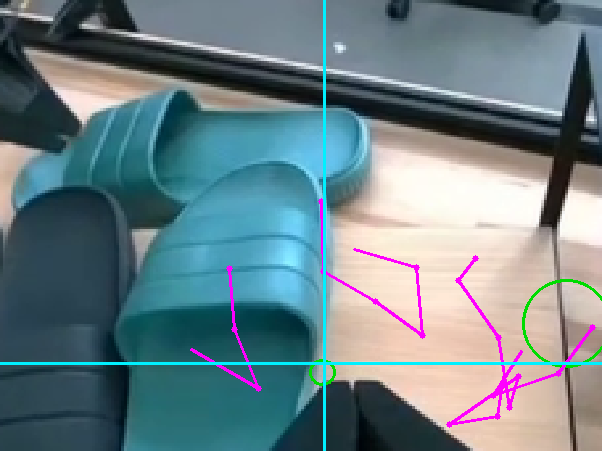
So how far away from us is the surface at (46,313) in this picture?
Roughly 0.369 m
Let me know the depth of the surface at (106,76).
Roughly 0.638 m
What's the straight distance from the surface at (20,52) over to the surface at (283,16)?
Roughly 1.913 m
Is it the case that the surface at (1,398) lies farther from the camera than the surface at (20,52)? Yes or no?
No
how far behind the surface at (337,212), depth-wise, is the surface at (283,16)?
Roughly 1.820 m
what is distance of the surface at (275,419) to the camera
Roughly 0.328 m
